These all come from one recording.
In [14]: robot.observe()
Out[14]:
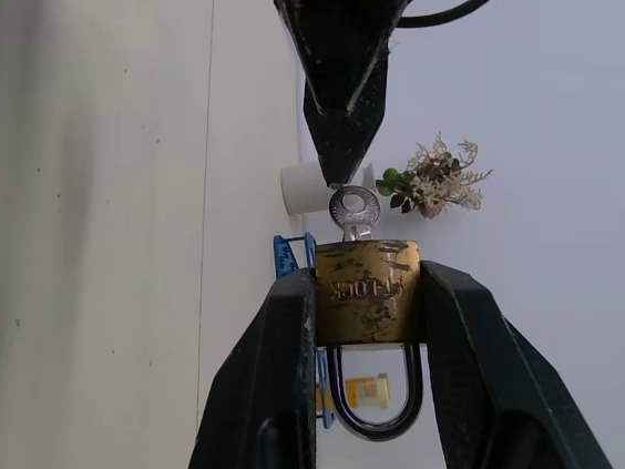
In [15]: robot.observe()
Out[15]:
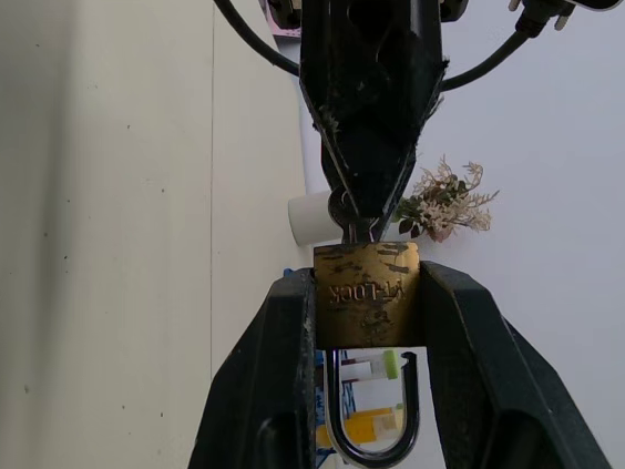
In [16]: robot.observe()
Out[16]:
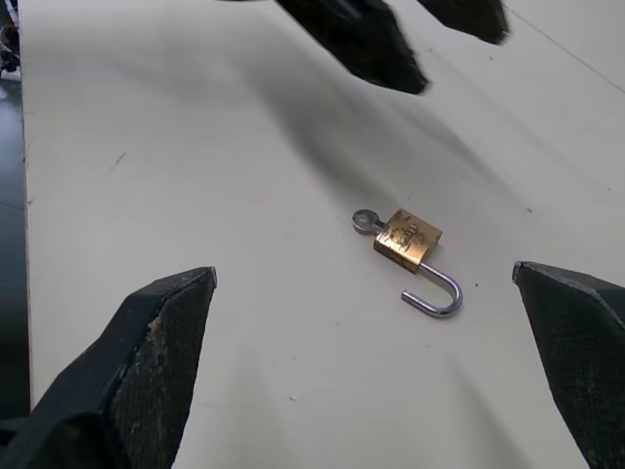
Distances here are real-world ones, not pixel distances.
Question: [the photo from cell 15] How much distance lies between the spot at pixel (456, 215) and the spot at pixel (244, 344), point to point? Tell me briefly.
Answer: The distance is about 0.638 m.

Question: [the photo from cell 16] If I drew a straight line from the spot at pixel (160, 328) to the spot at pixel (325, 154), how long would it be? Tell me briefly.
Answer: Straight line: 0.181 m.

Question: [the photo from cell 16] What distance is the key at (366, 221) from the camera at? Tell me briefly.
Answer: I'd estimate 0.211 m.

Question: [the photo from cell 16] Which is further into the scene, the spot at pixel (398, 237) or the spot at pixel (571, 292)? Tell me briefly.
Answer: The spot at pixel (398, 237) sits farther back.

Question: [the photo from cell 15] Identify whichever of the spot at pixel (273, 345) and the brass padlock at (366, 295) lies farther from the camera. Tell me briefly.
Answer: Probably the brass padlock at (366, 295).

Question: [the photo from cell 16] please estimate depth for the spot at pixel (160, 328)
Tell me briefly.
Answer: The camera is 0.072 m from the spot at pixel (160, 328).

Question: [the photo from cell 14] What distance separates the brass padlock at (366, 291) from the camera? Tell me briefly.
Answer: 0.094 m.

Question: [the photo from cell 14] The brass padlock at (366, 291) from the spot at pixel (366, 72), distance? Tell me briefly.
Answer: About 0.046 m.

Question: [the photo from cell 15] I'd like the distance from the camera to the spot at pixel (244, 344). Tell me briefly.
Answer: 0.073 m, roughly.

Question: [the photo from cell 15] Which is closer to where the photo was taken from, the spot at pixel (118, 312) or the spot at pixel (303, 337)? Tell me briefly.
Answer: The spot at pixel (303, 337) is closest.

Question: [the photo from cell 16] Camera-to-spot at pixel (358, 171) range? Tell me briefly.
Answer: Approximately 0.234 m.

